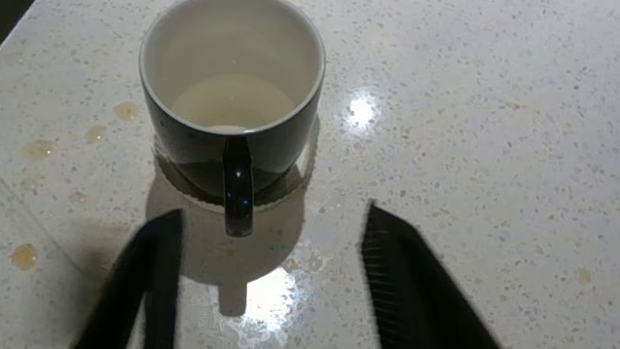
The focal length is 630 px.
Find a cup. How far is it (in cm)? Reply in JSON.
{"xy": [234, 58], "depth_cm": 34.9}
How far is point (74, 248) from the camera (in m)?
0.37
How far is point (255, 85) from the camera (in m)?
0.36
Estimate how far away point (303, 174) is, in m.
0.38
